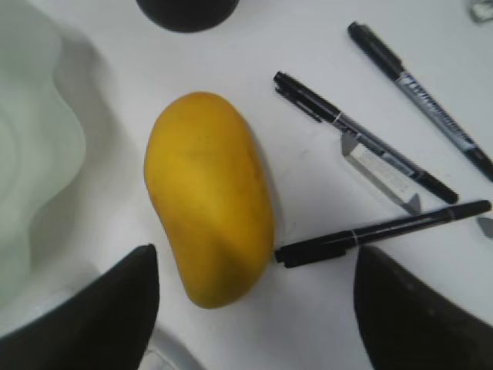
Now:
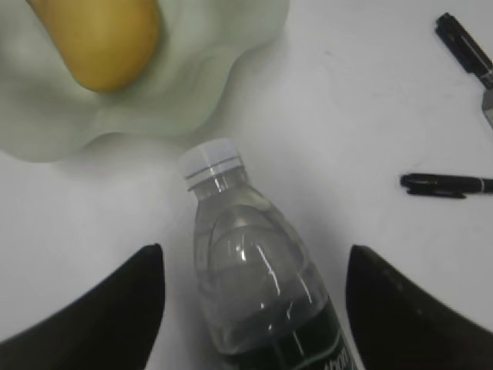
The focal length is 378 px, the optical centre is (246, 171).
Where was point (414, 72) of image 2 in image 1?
[263, 138]
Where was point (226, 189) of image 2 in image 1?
hidden
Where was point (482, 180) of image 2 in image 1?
[354, 232]
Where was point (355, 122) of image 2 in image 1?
hidden
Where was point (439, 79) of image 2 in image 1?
[291, 138]
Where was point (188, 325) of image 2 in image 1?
out of view
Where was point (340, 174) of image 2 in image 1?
hidden
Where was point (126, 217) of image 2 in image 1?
out of view
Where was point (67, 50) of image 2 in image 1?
out of view
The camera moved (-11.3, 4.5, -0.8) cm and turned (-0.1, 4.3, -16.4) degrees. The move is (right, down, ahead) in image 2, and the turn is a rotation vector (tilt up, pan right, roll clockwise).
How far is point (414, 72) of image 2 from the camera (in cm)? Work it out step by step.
Same point in image 1: (263, 138)
Lens distortion: small
Without the rotation = (263, 138) rotated by (0.1, -4.3, 16.4) degrees = (244, 139)
Parallax in x = 244 − 414 = -170 px
Pixels from centre = 244 − 246 = -2 px
Depth = (focal length × move right − pixels from centre × move ahead) ÷ parallax = (378 × (-11.3) − (-2) × (-0.8)) ÷ (-170) = (-4271.4 − 1.6) ÷ (-170) = -4273 ÷ (-170) = 25.1 cm
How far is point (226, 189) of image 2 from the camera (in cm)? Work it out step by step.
Same point in image 1: hidden, so can't triangulate
Estimated depth ≈ 18.9 cm
